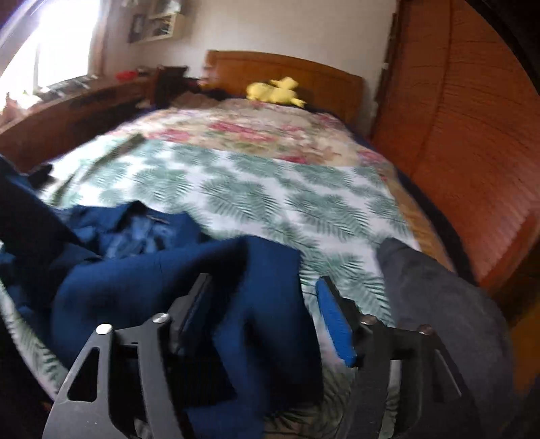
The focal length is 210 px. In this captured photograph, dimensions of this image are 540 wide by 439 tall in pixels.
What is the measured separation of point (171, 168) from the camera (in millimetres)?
534

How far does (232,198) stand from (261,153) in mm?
317

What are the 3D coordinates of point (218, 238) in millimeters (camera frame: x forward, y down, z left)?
(354, 25, 78)

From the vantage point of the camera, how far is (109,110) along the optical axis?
1079 mm

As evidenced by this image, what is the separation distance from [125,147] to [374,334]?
806 millimetres

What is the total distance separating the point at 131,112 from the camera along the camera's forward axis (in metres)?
1.309

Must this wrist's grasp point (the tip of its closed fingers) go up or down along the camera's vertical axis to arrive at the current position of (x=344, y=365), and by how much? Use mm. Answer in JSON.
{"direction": "down", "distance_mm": 138}

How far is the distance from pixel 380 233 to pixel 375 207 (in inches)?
3.76

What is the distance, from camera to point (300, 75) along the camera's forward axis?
4.757 ft

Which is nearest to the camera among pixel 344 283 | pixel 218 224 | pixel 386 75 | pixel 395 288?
pixel 395 288

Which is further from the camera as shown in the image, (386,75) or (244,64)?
(244,64)

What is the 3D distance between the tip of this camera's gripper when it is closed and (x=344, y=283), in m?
0.231

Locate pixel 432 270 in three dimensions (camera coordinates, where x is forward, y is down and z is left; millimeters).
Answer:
(223, 67, -244)

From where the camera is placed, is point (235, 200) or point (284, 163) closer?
point (235, 200)

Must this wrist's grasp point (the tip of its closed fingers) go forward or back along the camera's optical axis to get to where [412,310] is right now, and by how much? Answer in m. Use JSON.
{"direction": "forward", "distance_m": 0.072}

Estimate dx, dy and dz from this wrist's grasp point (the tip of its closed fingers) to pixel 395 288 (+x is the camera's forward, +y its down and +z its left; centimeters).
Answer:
(11.7, 5.7, -18.8)

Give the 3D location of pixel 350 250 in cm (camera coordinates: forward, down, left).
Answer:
(36.7, 5.0, -16.3)

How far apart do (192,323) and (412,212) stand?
22.72 inches

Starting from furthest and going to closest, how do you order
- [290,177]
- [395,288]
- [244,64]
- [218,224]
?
[244,64], [290,177], [218,224], [395,288]

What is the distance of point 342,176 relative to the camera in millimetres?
599

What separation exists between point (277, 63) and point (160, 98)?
3.409 feet

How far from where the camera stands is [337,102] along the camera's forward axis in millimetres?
1523

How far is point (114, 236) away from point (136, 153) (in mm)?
435

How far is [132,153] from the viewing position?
580 millimetres

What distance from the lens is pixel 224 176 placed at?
534 millimetres

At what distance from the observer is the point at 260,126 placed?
105.3 cm

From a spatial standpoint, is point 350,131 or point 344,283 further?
point 350,131
